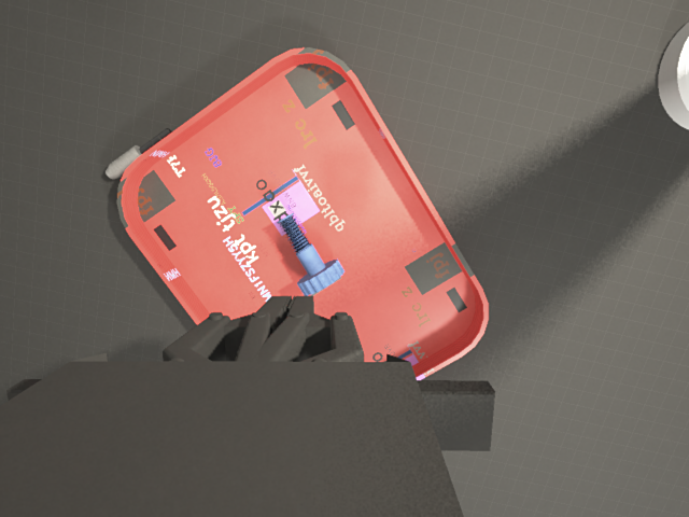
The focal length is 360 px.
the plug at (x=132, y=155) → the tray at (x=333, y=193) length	6.3 in
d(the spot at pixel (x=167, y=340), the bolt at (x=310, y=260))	6.3 in
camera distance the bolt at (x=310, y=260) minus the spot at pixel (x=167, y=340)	-1.9 in
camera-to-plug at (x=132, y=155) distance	11.3 in
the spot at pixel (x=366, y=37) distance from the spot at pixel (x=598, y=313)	11.9 in
